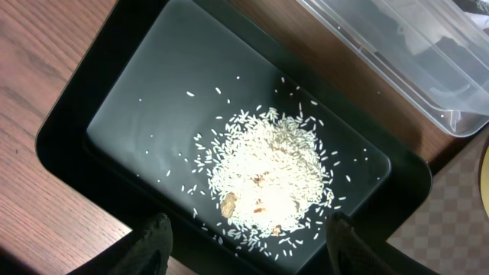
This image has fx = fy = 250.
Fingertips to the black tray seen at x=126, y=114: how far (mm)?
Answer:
177
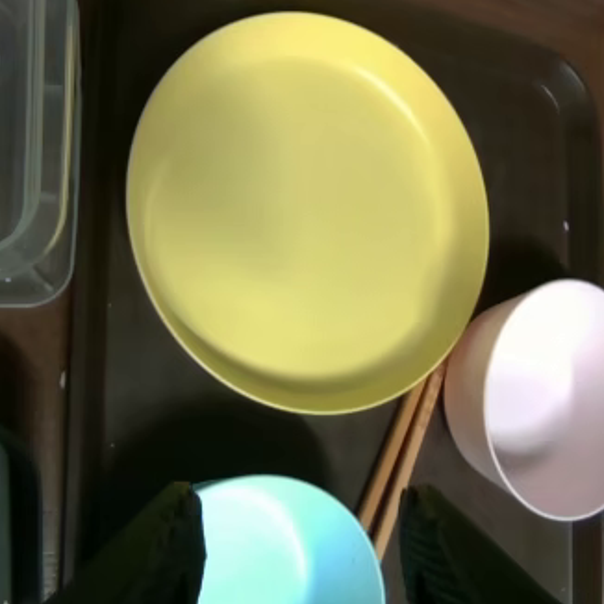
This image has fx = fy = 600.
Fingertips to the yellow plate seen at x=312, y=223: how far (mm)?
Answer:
209
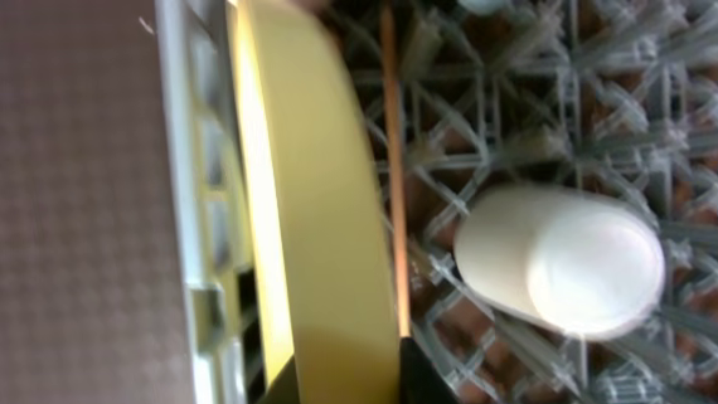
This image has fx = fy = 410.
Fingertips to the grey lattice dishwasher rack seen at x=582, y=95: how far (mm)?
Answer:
245
